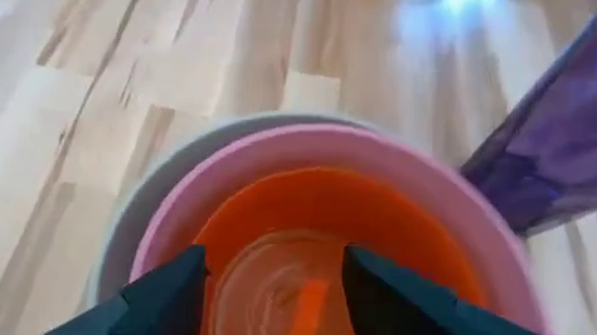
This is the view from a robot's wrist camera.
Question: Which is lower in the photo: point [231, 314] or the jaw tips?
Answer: Point [231, 314] is lower in the photo.

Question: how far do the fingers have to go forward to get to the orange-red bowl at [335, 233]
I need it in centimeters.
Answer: 8.4 cm more.

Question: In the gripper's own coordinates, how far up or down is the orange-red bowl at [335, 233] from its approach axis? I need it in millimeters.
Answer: You'd move 31 mm down.

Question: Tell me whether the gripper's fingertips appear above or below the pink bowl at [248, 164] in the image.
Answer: In the image, the gripper's fingertips are below the pink bowl at [248, 164].

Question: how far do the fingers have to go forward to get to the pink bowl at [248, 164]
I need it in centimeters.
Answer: 7.4 cm more.

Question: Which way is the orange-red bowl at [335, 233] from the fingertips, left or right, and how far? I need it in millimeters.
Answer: Just about 37 mm to the right.

